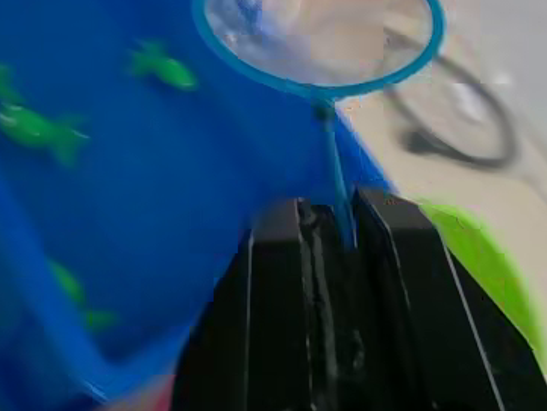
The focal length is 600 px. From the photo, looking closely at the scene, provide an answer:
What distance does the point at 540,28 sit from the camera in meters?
0.60

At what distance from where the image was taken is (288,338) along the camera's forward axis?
6.3 centimetres

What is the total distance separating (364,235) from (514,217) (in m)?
0.48

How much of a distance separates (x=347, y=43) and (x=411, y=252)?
118 mm

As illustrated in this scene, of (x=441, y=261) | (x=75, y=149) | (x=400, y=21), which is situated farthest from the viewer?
(x=75, y=149)

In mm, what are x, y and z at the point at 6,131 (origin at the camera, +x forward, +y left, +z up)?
(254, 114, 32)

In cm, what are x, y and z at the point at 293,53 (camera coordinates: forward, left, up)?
(17.3, -0.6, 4.5)

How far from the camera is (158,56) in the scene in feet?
1.08

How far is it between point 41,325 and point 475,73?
52.1cm

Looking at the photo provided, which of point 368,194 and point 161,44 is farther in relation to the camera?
point 161,44

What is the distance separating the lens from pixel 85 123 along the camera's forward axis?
0.28 meters

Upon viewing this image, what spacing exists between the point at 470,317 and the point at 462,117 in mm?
517

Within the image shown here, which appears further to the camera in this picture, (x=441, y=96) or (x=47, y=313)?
(x=441, y=96)

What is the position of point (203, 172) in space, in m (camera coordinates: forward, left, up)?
(0.313, 0.037, 0.018)

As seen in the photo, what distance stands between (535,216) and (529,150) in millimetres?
83

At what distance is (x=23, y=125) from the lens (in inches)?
10.03

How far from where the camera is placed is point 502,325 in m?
0.07

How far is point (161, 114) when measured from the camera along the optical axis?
0.32m

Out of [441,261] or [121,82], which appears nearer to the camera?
[441,261]

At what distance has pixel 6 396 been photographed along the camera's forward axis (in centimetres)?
21.7

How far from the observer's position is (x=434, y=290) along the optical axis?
0.217 feet

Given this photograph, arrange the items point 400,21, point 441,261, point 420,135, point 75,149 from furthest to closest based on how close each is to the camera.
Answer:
1. point 420,135
2. point 75,149
3. point 400,21
4. point 441,261
